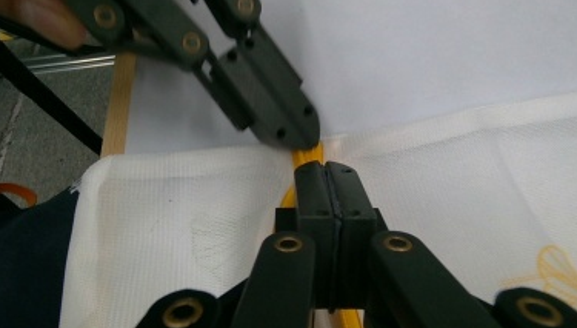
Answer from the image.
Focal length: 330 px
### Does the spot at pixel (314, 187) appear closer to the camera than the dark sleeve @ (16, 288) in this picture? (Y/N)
Y

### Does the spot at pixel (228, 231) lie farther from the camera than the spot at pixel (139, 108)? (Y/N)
N

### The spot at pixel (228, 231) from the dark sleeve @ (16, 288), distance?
approximately 4.8in

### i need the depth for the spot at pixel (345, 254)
approximately 2.8in

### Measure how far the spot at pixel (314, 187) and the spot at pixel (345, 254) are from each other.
approximately 0.7in

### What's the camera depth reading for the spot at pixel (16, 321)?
approximately 6.0in

